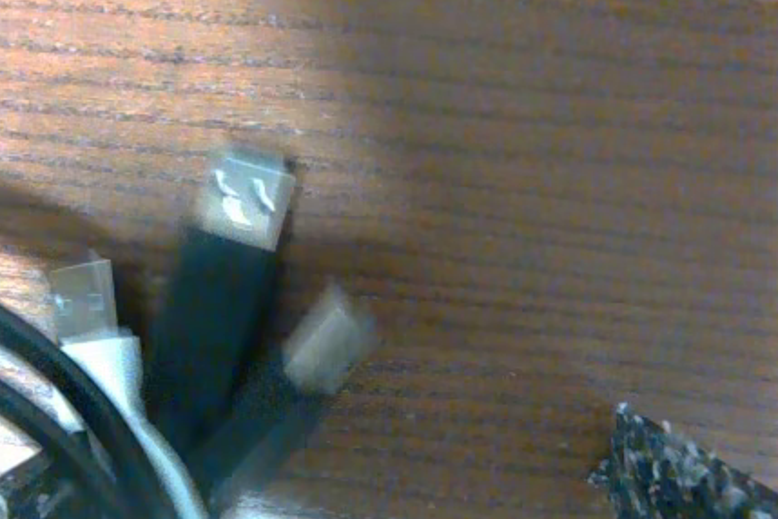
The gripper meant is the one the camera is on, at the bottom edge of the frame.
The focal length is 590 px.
How far away is the white plug at [93, 309] from the hand's fingertips?
1. 8.7 centimetres 2. 5.0 centimetres
-> 2. 5.0 centimetres
